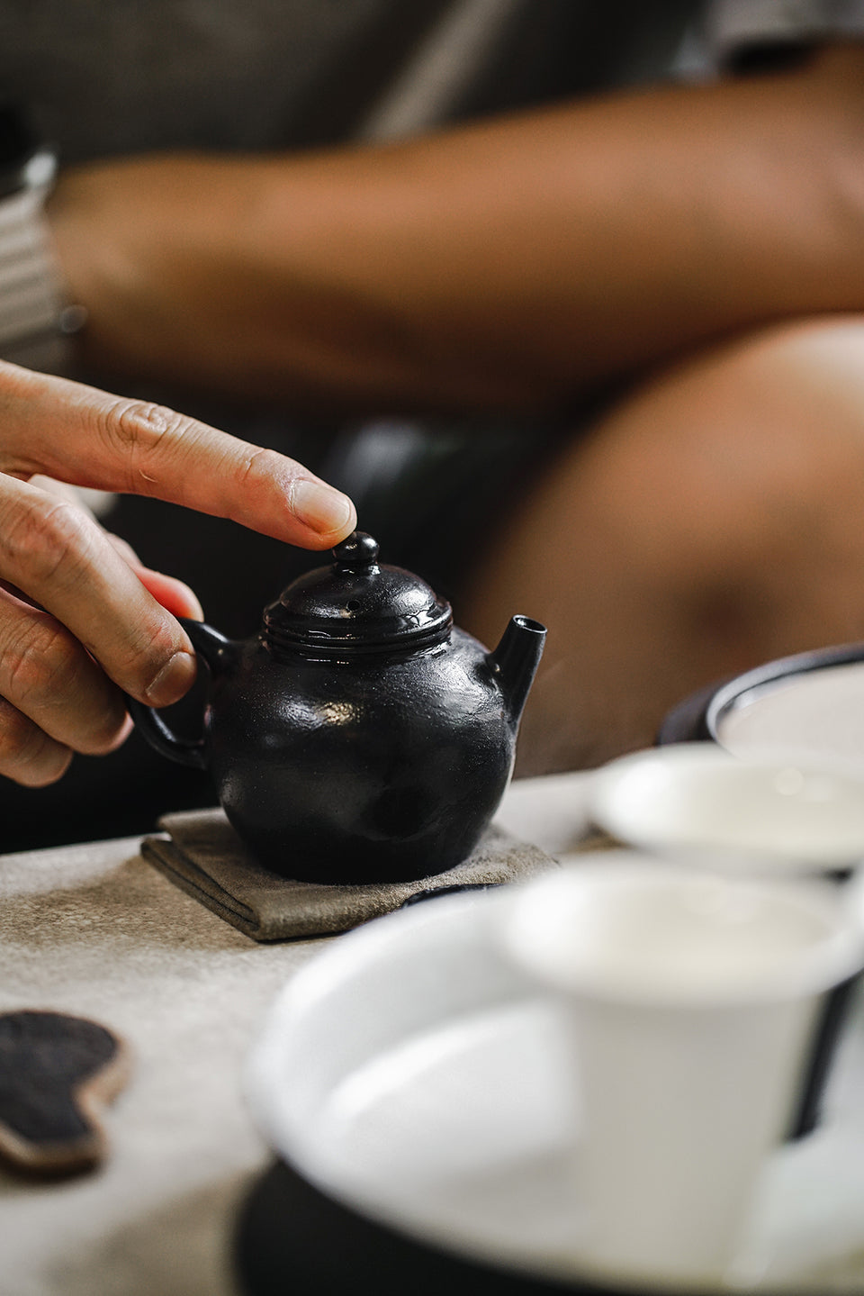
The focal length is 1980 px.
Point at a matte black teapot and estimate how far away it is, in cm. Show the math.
Location: (359, 726)
Endpoints: (157, 749), (526, 695)
Size in the image = √((526 - 157)² + (749 - 695)²) = 373 px
True size ≈ 8.5 cm
Depth = focal length · true size / size in the image = 1980 · 8.5 / 373 = 45.1 cm
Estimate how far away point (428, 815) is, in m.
0.448
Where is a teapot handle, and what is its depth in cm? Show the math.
Location: (153, 718)
Endpoints: (162, 755), (210, 626)
Size in the image = √((210 - 162)² + (755 - 626)²) = 138 px
True size ≈ 3.3 cm
Depth = focal length · true size / size in the image = 1980 · 3.3 / 138 = 47.3 cm
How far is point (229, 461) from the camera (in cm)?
46.9
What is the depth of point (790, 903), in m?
0.308
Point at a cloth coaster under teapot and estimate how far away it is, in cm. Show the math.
Location: (297, 902)
Endpoints: (141, 852), (549, 867)
Size in the image = √((549 - 141)² + (867 - 852)²) = 408 px
True size ≈ 9.6 cm
Depth = focal length · true size / size in the image = 1980 · 9.6 / 408 = 46.6 cm
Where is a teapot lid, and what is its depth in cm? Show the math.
Location: (356, 607)
Endpoints: (265, 611), (448, 604)
Size in the image = √((448 - 265)² + (611 - 604)²) = 183 px
True size ≈ 4.2 cm
Depth = focal length · true size / size in the image = 1980 · 4.2 / 183 = 45.4 cm
